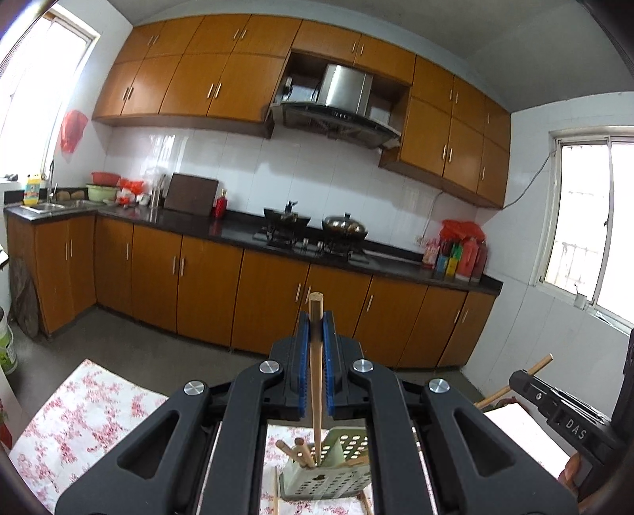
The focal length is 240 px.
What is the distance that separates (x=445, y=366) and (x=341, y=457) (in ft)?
6.661

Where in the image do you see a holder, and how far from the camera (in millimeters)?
(337, 467), 200 millimeters

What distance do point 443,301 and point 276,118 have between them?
1.726 metres

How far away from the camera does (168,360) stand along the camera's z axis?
3.827ft

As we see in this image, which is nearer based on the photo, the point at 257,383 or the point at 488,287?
the point at 257,383

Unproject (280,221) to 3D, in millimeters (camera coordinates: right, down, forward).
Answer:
(-218, -217, 1460)

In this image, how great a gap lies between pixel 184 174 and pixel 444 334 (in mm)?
2318

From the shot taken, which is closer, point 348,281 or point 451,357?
point 348,281

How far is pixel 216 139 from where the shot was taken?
164.6 cm

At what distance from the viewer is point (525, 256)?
1.343 metres

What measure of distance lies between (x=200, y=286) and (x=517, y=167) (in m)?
2.568

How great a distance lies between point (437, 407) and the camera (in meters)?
0.056

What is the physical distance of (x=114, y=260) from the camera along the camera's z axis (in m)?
1.201

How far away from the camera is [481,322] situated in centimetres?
159.9

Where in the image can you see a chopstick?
[316,368]

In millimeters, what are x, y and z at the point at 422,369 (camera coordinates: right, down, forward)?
(860, 907, 1710)

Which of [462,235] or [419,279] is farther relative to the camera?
[462,235]

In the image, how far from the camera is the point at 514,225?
148.7 cm

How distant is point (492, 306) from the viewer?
1587 mm
